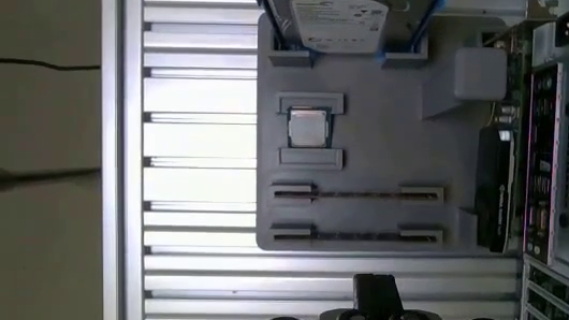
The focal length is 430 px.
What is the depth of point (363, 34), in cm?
30.5
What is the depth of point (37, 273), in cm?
116.7
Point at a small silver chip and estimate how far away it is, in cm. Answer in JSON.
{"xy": [308, 124], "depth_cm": 35.6}
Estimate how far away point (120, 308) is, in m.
0.38
